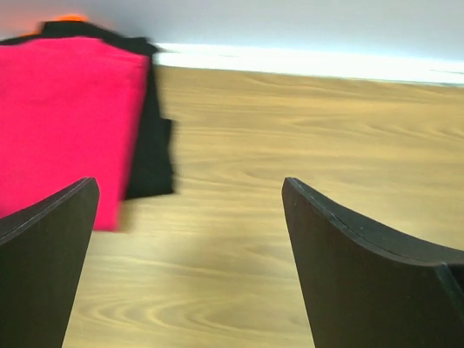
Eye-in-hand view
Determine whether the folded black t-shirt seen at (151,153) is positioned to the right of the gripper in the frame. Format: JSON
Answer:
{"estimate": false}
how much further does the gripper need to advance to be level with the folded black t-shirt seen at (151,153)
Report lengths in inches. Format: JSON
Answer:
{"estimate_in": 6.6}
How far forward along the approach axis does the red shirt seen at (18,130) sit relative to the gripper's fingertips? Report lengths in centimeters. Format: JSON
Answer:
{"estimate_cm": 15.5}
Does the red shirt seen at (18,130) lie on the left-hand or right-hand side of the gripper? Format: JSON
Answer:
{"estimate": "left"}
